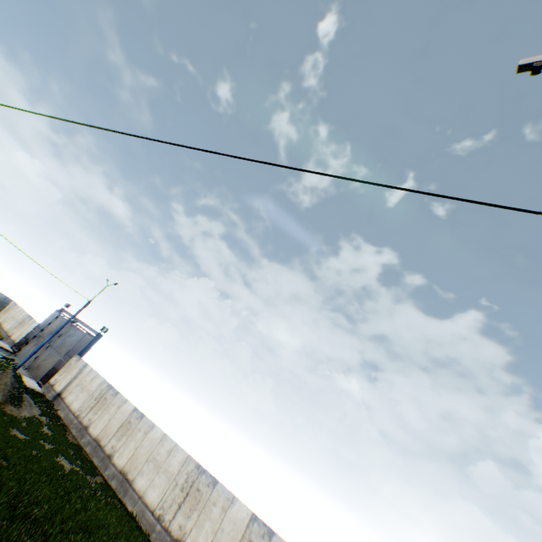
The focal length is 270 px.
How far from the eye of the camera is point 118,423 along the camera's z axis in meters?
18.8

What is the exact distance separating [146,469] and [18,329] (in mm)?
28929

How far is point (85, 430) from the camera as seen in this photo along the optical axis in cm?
1925

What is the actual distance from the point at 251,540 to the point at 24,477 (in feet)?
33.4

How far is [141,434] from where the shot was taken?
694 inches

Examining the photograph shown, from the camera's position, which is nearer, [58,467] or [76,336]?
[58,467]

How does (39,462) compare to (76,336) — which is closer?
(39,462)

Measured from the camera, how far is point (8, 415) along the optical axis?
15.8m

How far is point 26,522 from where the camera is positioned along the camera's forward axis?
9.34 m

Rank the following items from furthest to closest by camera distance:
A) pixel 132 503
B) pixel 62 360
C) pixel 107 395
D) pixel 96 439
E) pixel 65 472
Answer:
pixel 62 360, pixel 107 395, pixel 96 439, pixel 132 503, pixel 65 472

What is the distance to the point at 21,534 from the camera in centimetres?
823

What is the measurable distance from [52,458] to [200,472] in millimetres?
7825

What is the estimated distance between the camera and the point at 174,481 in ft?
49.1

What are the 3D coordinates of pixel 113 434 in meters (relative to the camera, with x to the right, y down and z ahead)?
(-10.66, 11.06, 18.30)

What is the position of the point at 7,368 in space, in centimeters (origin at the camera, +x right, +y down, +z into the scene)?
(-1708, 633, 1755)

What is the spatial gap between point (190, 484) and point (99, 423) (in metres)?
9.29

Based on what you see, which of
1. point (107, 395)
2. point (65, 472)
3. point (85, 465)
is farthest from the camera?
point (107, 395)

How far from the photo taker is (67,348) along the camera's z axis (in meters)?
27.1

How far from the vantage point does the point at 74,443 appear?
18.2 meters

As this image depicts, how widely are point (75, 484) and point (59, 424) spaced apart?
8.92m

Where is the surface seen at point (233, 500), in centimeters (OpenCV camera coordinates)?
(-187, 1139, 1343)

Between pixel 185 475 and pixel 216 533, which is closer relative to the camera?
pixel 216 533

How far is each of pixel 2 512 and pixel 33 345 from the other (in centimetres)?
2647
